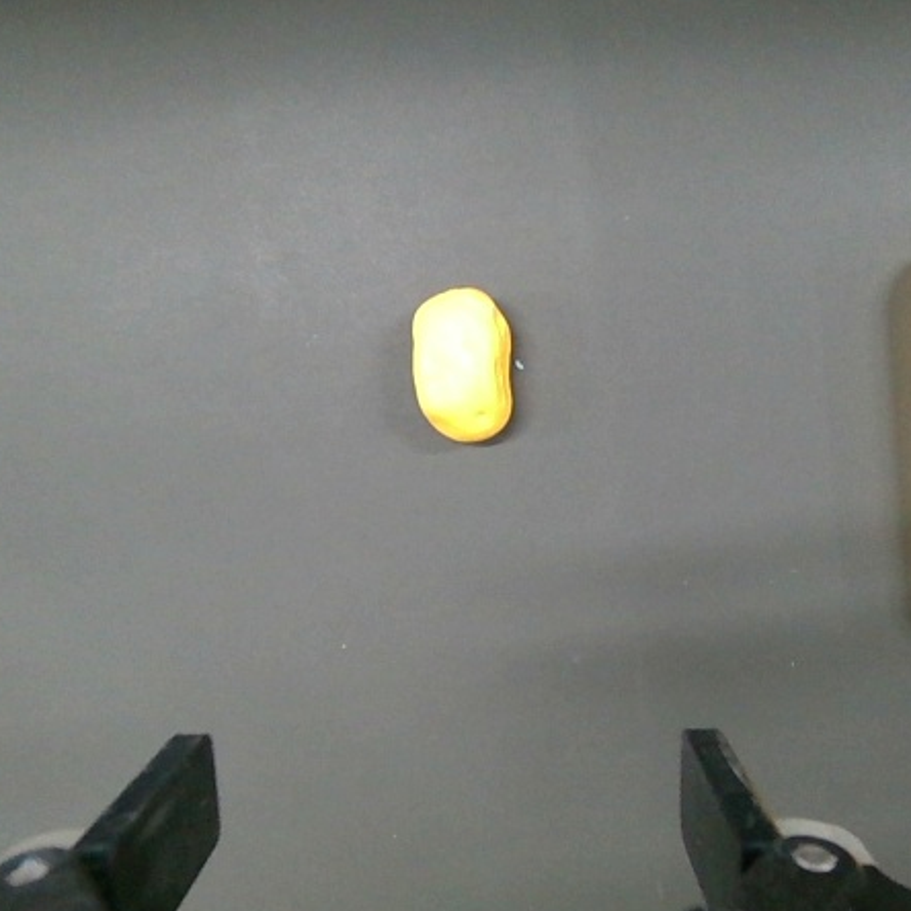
wrist cam says up or down from the gripper axis for the potato? up
What is the forward (approach-axis) distance from the jaw tips to the potato (cm)? 32.1
